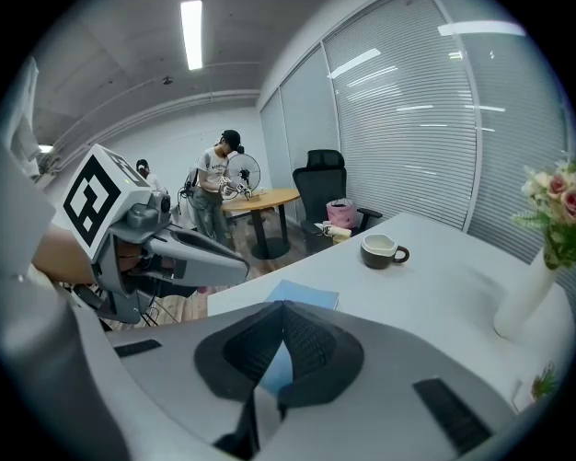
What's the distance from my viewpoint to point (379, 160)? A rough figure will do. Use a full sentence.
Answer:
The depth at point (379, 160) is 34 inches.
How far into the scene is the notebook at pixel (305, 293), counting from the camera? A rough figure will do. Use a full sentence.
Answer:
The notebook at pixel (305, 293) has a depth from the camera of 12 inches.
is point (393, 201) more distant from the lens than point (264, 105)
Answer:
No.
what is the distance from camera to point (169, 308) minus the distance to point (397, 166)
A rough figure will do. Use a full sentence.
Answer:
Depth-wise, point (169, 308) exceeds point (397, 166) by 9 inches.
